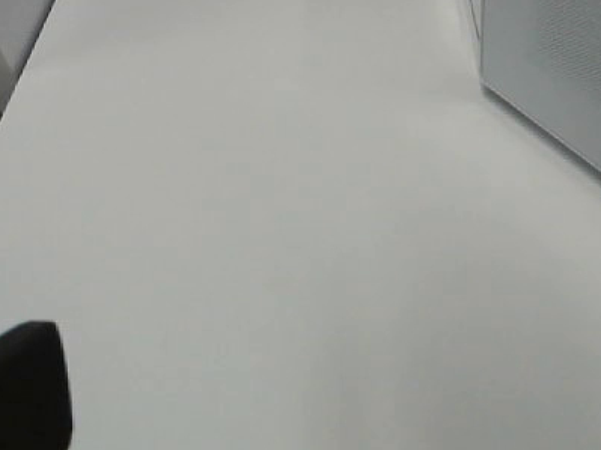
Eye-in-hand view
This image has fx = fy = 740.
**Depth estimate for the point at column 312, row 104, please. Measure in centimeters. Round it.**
54 cm.

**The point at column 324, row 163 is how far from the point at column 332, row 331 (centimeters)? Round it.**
13 cm.

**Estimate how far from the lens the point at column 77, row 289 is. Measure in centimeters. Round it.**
47 cm.

